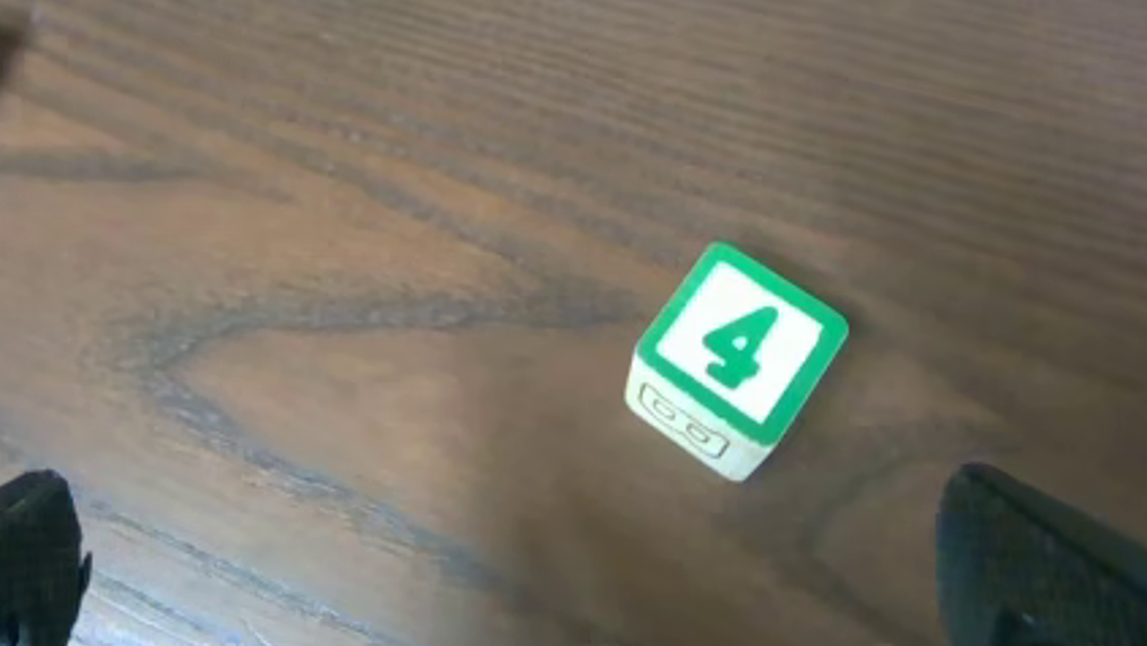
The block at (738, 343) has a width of 3.0 cm.
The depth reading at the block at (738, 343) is 16.0 cm.
